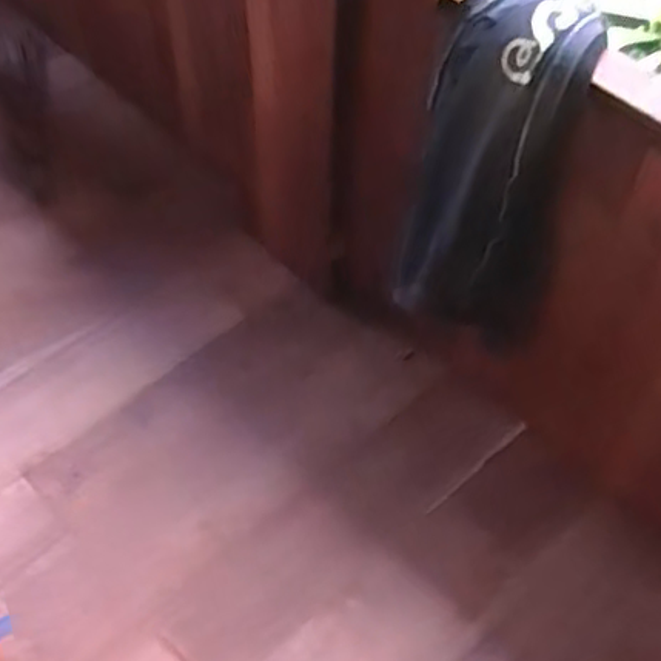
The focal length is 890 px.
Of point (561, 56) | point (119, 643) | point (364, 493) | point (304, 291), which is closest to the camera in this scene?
point (561, 56)

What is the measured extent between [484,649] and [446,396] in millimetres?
458

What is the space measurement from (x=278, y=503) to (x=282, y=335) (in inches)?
13.17

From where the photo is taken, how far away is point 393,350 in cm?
164.4

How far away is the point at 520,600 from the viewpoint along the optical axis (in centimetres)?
133.8

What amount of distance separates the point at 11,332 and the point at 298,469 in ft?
1.980

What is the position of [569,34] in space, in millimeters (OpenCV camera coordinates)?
(290, -355, 1135)

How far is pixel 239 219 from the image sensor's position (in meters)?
1.823

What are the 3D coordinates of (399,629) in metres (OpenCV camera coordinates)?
(0.107, 0.460, 1.329)

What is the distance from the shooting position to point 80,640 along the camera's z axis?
1302 millimetres

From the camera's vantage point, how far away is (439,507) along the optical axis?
1455 mm

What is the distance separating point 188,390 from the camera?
1.572 m

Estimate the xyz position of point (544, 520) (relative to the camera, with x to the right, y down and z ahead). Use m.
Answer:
(0.345, 0.307, 1.415)

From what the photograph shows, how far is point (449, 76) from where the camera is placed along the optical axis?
120.0 cm

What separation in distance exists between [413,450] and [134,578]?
20.18 inches

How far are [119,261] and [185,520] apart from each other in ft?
1.867

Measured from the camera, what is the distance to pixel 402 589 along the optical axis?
1.371 m

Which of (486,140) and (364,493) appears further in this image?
(364,493)

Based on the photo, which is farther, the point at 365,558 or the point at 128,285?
the point at 128,285

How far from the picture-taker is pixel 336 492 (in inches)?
58.12

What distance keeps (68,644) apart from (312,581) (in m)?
0.383

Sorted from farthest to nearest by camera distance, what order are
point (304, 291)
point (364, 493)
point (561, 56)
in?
point (304, 291), point (364, 493), point (561, 56)

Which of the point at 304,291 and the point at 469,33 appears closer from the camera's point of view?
the point at 469,33
